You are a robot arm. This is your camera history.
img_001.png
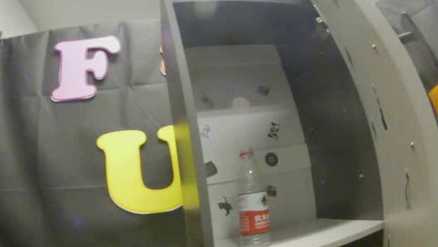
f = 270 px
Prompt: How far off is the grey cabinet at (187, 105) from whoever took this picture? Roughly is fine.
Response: 42 cm

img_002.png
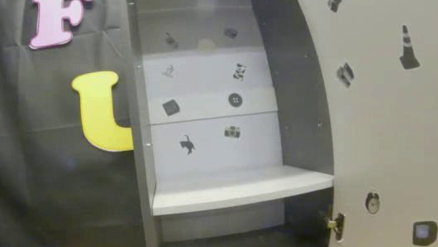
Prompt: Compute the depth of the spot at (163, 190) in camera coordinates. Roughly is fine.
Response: 57 cm

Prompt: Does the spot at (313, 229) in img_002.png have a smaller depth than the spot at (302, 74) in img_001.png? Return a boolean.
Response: true

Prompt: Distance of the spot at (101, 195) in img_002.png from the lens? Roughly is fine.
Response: 80 cm

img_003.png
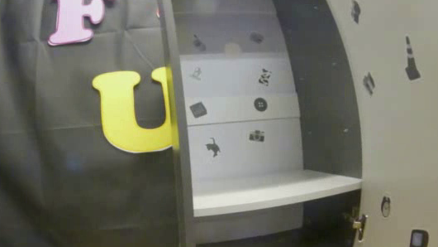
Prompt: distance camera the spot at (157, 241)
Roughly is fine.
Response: 82 cm

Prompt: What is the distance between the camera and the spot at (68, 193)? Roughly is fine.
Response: 76 cm

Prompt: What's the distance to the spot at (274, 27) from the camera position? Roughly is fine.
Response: 84 cm

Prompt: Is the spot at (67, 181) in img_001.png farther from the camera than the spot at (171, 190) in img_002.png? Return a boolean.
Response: true

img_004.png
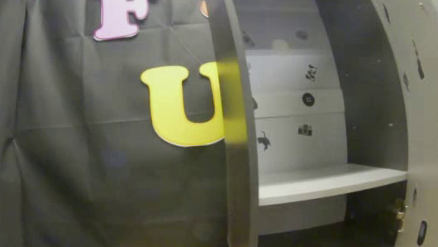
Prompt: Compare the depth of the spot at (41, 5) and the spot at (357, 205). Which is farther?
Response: the spot at (41, 5)

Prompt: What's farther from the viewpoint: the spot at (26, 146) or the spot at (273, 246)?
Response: the spot at (26, 146)

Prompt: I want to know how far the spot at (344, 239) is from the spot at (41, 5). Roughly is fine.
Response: 153 cm

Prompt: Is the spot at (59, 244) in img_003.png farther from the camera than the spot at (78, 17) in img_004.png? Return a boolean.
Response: false

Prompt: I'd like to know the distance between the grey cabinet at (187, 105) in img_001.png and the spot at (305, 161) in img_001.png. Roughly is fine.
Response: 50 cm

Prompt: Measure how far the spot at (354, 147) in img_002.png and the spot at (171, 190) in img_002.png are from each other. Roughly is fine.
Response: 40 cm

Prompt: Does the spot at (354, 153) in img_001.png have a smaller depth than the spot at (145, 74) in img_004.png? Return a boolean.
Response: true

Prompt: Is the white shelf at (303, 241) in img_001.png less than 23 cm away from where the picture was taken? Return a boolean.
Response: false

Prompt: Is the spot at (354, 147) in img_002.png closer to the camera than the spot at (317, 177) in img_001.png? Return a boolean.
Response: true

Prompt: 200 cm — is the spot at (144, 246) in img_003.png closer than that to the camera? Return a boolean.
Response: true

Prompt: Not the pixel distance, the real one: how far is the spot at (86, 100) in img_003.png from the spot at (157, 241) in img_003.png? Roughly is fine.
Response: 62 cm

